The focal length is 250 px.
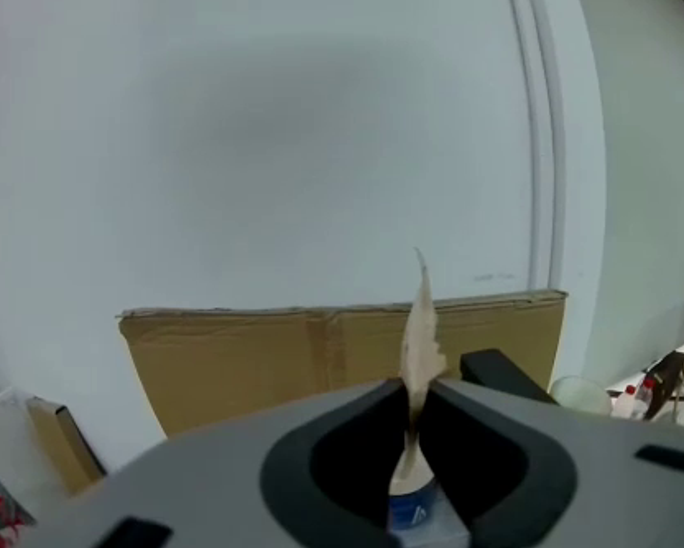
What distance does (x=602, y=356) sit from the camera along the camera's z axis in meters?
0.439

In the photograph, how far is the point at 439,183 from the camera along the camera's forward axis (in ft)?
0.861

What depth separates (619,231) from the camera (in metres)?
0.381

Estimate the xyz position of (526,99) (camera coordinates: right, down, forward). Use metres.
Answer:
(0.236, -0.240, 0.226)

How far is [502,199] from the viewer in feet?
0.847

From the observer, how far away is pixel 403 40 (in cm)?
22.8

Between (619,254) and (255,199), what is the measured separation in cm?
81.7

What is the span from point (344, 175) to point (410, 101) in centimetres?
12.0

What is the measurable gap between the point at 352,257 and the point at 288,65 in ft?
0.803

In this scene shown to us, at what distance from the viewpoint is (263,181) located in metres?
0.277

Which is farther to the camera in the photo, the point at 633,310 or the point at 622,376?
the point at 622,376

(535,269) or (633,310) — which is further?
(633,310)

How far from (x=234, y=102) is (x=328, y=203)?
16.9 centimetres

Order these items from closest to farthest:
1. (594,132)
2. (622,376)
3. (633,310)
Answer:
(594,132)
(633,310)
(622,376)

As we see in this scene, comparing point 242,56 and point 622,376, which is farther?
point 622,376

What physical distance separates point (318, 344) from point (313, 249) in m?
0.108

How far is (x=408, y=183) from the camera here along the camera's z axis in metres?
0.266

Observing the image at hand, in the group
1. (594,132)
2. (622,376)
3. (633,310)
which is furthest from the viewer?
(622,376)

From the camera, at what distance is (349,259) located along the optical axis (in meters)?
0.288

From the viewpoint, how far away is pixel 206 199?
28.5 cm

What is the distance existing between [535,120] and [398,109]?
7.48 inches

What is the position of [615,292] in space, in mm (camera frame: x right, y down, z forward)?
(713, 62, 405)

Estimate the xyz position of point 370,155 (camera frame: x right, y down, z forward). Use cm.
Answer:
(2.8, -13.4, 26.2)
